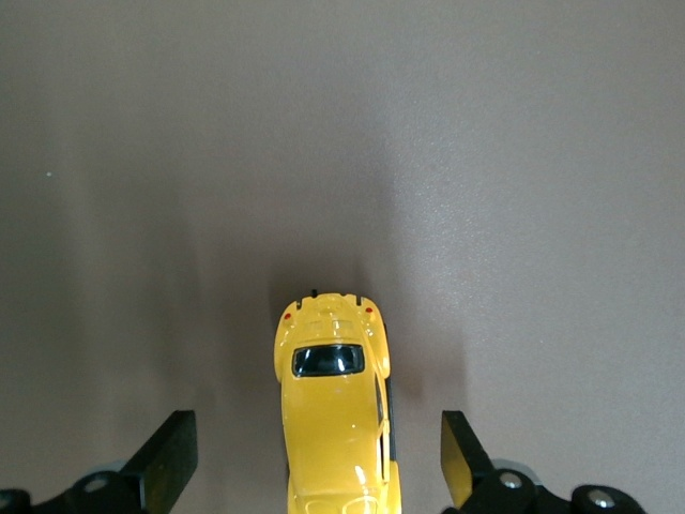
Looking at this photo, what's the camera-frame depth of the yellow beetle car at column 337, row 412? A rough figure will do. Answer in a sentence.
It's roughly 15 cm from the lens.
